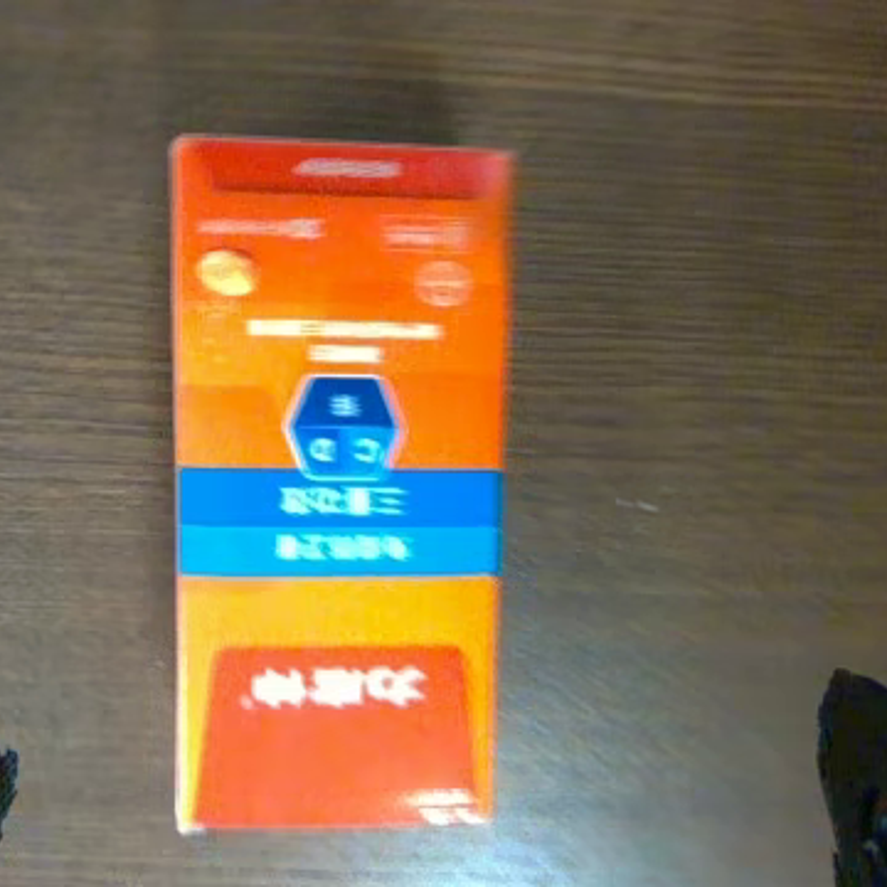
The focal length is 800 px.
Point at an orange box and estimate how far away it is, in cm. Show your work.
Pixel: (336, 469)
Edges: (342, 144), (342, 826)
Apparent size = 826 - 144 = 682 px
Actual size: about 14.5 cm
Distance from the camera = focal length * actual size / apparent size = 800 * 14.5 / 682 = 17.0 cm
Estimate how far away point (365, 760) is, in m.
0.173
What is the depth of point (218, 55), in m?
0.196
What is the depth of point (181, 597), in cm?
16.7
